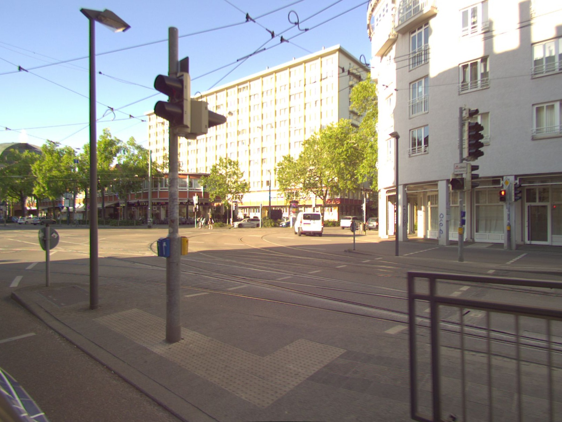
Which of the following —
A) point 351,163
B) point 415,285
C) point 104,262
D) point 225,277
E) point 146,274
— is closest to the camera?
point 415,285

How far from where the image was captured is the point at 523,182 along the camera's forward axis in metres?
16.0

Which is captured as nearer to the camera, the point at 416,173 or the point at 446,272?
the point at 446,272

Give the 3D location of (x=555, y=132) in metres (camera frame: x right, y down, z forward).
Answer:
(12.23, -3.41, 15.40)

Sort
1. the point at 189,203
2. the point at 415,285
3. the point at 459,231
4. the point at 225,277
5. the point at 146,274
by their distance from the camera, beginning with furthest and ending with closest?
1. the point at 189,203
2. the point at 459,231
3. the point at 146,274
4. the point at 225,277
5. the point at 415,285

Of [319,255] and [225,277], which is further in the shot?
[319,255]

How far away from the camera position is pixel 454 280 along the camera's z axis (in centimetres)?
964

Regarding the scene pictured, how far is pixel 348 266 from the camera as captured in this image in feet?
42.4

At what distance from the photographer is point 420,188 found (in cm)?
1984

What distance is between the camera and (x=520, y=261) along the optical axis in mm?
16075

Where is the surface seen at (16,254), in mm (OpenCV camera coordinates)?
(-13602, 2151, 18273)

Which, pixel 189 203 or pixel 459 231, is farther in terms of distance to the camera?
pixel 189 203

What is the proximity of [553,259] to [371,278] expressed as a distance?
40.1 feet

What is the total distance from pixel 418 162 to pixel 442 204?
12.6 feet

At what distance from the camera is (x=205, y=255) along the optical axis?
18146 millimetres

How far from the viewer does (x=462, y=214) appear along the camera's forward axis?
2118 cm

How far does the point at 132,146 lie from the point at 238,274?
48.1m

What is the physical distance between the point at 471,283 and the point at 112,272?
10718 mm

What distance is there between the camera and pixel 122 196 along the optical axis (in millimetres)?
53164

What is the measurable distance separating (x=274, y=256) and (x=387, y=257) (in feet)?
19.0

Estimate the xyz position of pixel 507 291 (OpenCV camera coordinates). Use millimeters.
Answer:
(5254, 1817, 8051)

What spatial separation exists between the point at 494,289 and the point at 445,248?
10667 millimetres

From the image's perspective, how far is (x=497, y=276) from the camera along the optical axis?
1086cm
